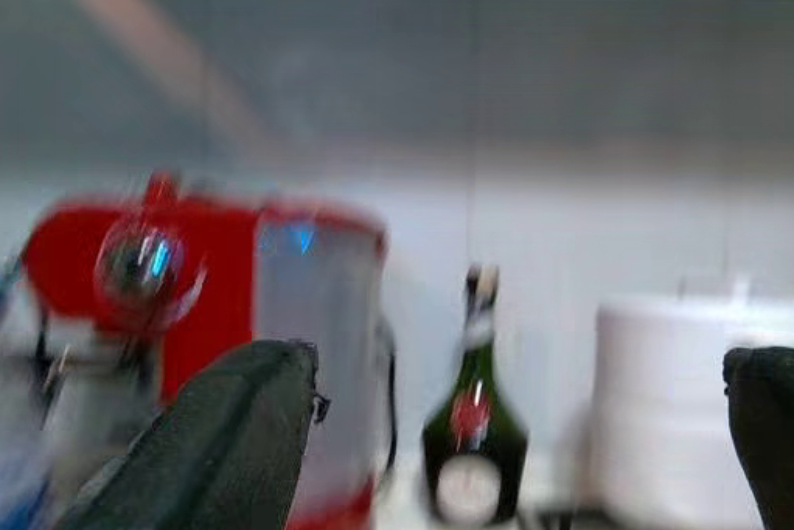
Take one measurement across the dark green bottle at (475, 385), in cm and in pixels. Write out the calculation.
True span ≈ 23.0 cm
Edges: (475, 266), (475, 527)
Span in pixels = 527 - 266 = 261 px
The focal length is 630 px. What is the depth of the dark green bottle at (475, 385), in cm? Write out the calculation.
Distance = focal length * true span / span in pixels = 630 * 23.0 / 261 = 55.5 cm
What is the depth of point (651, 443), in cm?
45.7
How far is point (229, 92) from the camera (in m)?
0.664
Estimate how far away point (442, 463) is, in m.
0.545
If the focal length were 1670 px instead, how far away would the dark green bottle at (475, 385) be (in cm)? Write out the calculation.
Distance = focal length * true span / span in pixels = 1670 * 23.0 / 261 = 147.2 cm
